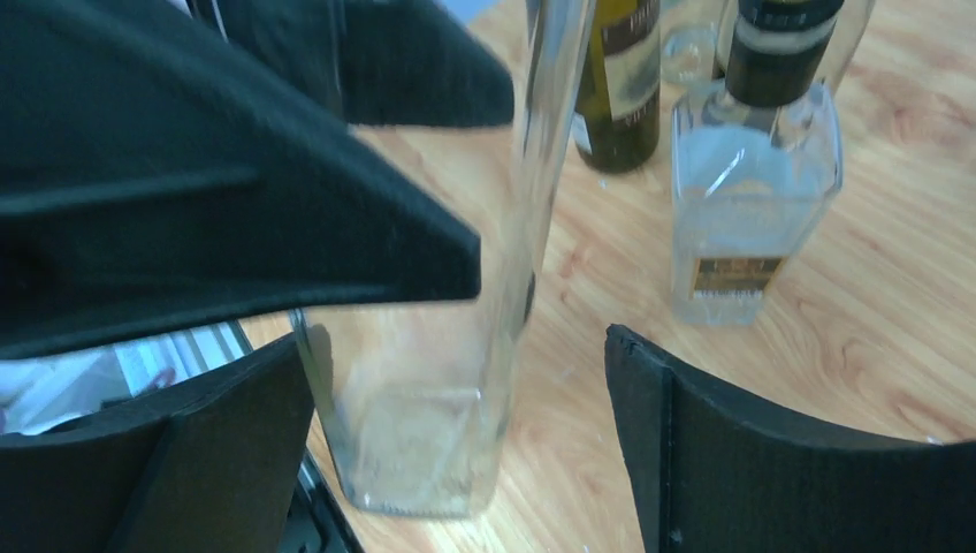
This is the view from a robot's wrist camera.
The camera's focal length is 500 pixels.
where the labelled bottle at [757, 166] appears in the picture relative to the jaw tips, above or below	above
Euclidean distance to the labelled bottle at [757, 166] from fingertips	0.144 meters
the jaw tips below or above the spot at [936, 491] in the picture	above
